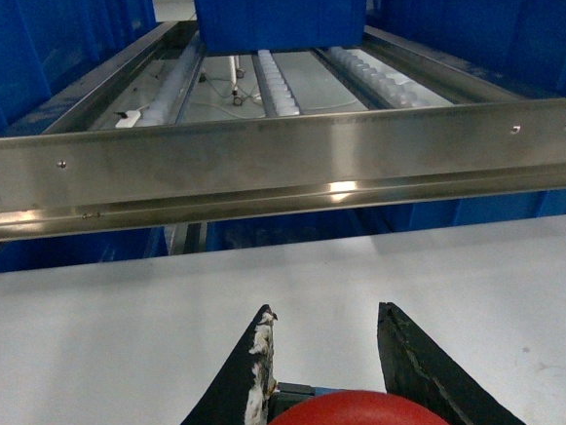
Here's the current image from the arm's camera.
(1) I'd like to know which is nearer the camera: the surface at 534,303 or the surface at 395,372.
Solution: surface at 395,372
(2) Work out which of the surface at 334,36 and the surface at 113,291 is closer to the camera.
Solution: surface at 113,291
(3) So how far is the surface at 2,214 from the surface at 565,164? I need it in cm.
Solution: 55.3
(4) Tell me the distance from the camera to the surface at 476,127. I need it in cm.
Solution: 36.6
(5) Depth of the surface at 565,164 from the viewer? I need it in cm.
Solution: 40.1
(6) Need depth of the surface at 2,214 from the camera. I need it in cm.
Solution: 36.4
